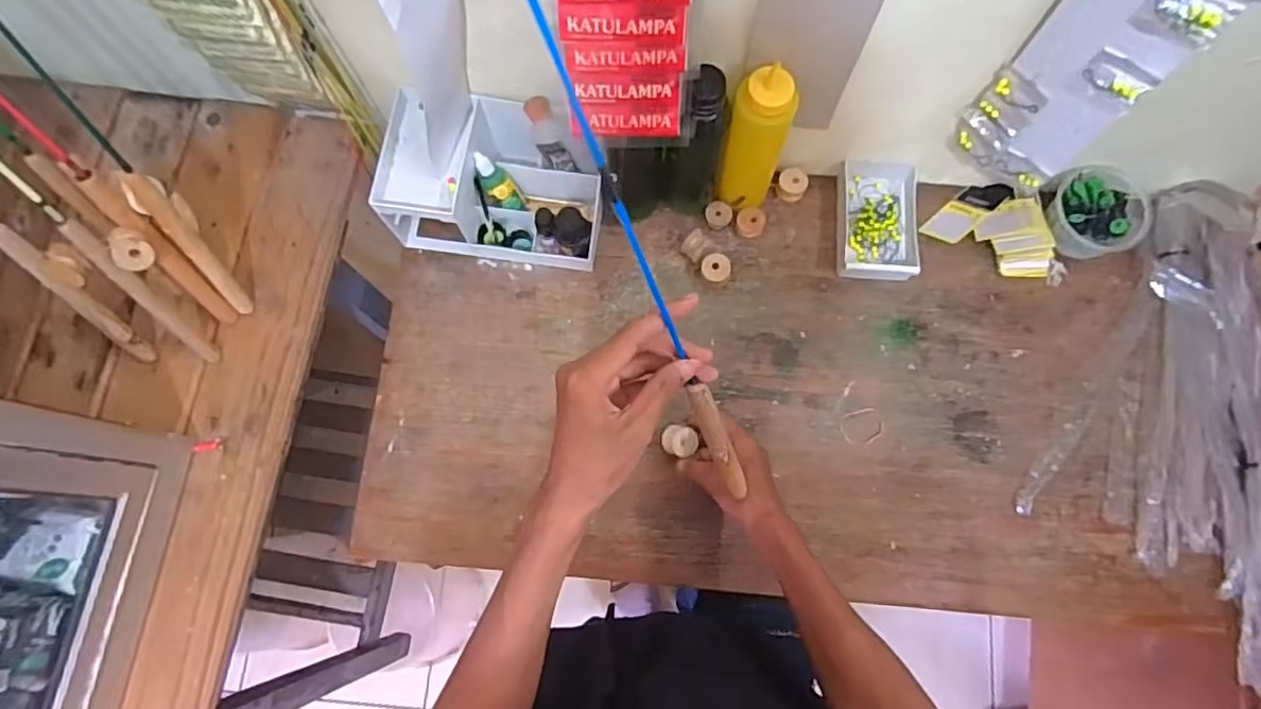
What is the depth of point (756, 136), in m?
0.651
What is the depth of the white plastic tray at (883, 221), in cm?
74.7
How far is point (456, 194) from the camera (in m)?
0.673
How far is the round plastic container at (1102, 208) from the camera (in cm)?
72.3
